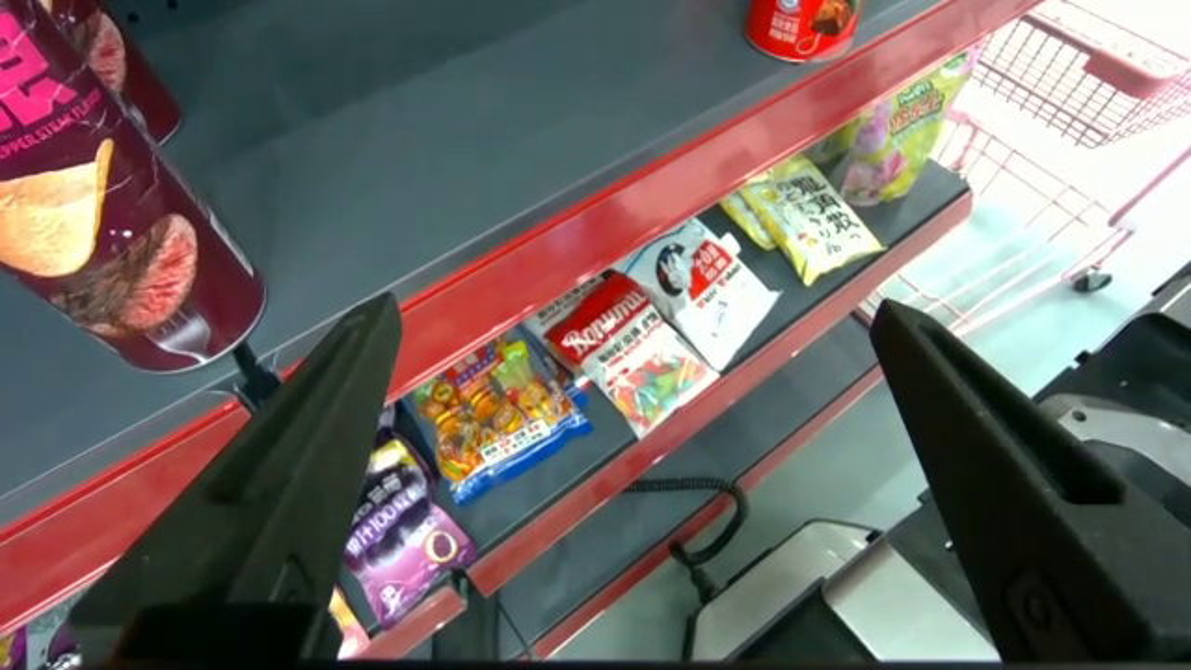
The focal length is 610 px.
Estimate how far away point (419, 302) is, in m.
0.283
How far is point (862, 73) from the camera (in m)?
0.376
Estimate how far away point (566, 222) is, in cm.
30.6
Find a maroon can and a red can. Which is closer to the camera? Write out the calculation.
Maroon can: at (118, 248), depth ≈ 21.0 cm
Red can: at (801, 28), depth ≈ 35.7 cm
Comparison: 21.0 < 35.7
Closer: maroon can
